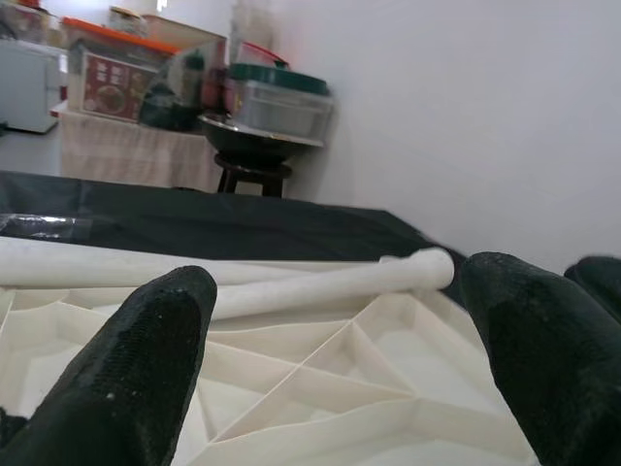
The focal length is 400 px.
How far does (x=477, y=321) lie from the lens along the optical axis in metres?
0.092

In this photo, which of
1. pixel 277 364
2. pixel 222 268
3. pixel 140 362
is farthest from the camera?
pixel 222 268

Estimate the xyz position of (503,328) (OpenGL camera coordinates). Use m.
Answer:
(0.039, -0.020, -0.081)

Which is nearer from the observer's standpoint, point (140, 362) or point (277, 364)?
point (140, 362)

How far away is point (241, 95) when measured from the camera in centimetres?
114.3

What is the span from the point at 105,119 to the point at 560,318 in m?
1.392

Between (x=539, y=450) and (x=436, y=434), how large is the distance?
0.230 meters

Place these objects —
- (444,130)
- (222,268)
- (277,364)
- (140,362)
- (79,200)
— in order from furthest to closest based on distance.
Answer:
(444,130) > (79,200) > (222,268) > (277,364) > (140,362)

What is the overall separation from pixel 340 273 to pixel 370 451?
19.8 cm

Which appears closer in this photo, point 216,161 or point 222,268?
point 222,268

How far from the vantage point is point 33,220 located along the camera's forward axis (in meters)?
0.460

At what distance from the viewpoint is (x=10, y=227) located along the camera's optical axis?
43.1cm

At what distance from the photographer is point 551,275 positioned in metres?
0.078

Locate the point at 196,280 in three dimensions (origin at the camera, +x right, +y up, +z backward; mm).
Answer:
(-27, -11, -90)

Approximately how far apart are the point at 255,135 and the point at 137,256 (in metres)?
0.814

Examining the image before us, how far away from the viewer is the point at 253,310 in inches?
13.51

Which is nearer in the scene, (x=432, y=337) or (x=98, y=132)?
(x=432, y=337)

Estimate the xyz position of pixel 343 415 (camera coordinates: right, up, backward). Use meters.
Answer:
(0.019, -0.116, -0.251)

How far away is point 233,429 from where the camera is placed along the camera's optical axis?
0.730ft

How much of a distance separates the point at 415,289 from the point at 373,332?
0.114 meters

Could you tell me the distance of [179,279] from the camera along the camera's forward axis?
0.279 feet

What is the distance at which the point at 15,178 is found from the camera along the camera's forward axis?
1.870 ft

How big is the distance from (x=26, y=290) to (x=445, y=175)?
2.486 ft
